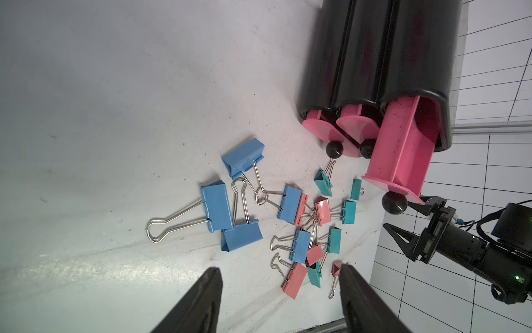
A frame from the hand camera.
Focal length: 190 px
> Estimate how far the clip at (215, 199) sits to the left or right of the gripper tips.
64 mm to the left, approximately.
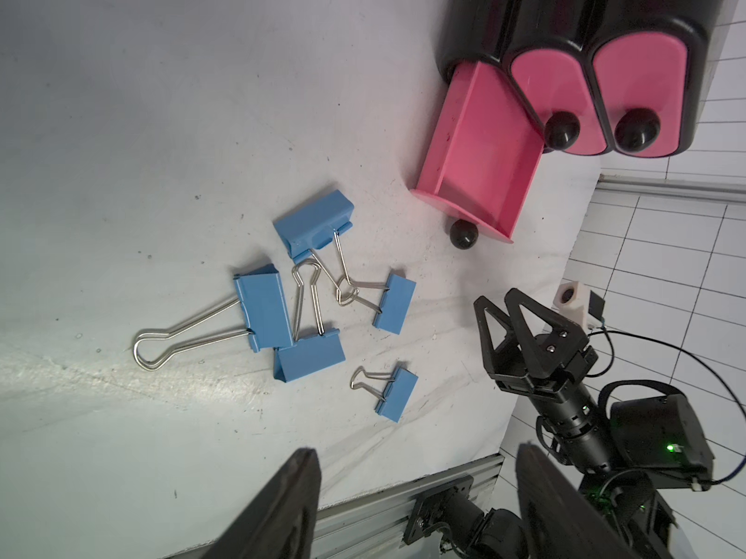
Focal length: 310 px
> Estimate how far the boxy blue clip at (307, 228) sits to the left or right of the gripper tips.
66 mm to the left, approximately.
